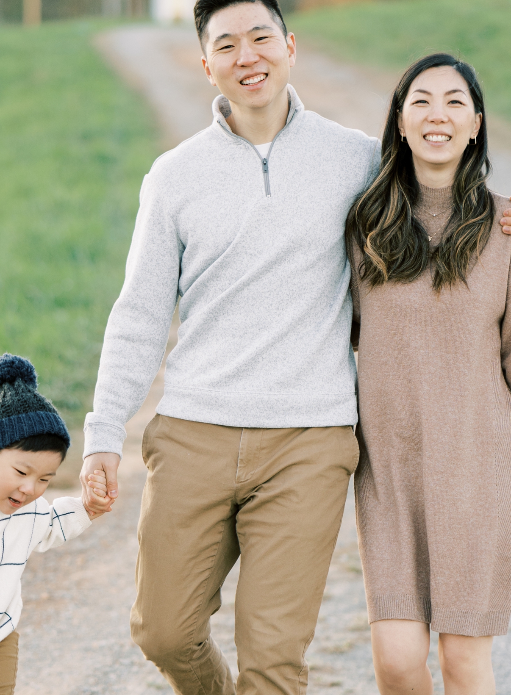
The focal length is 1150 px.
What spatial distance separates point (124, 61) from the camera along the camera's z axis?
23.3 meters

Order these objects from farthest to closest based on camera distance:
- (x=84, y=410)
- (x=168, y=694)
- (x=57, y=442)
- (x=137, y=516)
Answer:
(x=84, y=410) → (x=137, y=516) → (x=168, y=694) → (x=57, y=442)

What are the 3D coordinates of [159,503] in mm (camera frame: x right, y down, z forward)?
(-247, 404, 2949)

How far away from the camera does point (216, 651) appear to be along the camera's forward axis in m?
3.14

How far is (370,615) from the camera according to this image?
9.71 feet

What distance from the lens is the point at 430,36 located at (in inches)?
811

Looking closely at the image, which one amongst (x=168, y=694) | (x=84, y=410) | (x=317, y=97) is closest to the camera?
(x=168, y=694)

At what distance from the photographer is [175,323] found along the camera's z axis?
29.5 feet

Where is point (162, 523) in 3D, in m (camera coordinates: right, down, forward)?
(-0.24, 0.45, 2.94)

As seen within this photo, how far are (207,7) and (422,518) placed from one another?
57.6 inches

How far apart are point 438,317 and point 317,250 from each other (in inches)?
13.8

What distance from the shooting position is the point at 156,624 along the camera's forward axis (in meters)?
2.97

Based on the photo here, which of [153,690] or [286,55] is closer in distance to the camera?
[286,55]

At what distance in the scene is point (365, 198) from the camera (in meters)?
2.97

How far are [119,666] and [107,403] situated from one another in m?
1.70

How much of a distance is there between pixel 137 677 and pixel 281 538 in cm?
164

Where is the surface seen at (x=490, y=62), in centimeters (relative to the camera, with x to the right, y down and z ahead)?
(364, -442, 1813)

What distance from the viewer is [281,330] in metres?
2.88

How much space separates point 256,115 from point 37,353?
16.9ft

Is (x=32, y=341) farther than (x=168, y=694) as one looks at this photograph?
Yes

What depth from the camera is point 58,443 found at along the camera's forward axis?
2.80m

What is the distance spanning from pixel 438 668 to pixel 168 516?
1.77 meters
